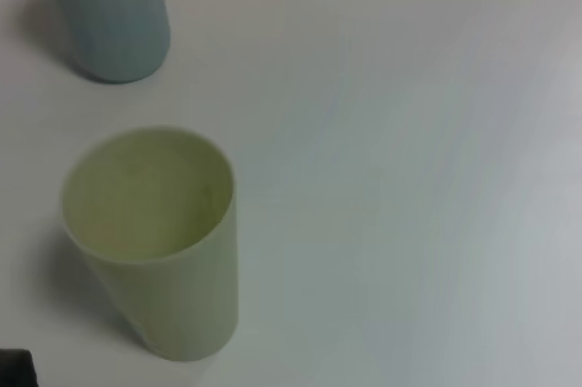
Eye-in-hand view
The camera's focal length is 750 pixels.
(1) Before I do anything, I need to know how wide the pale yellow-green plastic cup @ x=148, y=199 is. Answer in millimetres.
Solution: I'd estimate 67 millimetres.
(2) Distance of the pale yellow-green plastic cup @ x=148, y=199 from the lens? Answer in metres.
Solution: 0.367 metres.
